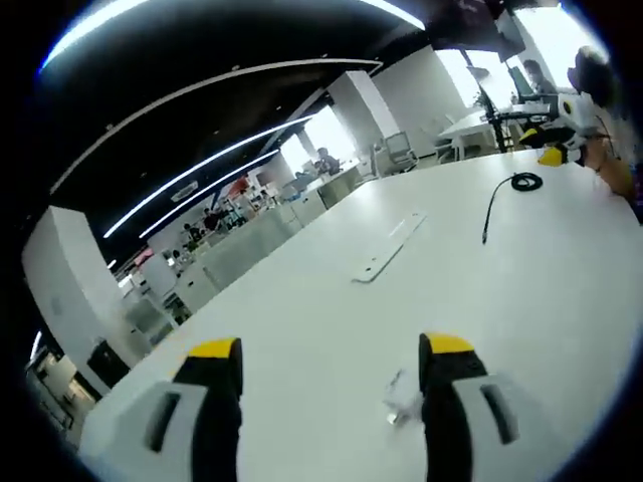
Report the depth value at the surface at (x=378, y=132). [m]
3.92
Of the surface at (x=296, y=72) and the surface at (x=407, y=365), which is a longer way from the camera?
surface at (x=296, y=72)
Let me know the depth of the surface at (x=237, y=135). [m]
4.17
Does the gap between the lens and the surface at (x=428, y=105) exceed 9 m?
Nope.
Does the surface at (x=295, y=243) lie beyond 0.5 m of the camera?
Yep.
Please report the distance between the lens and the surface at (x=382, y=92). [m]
4.35
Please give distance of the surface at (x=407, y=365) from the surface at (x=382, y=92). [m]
5.86
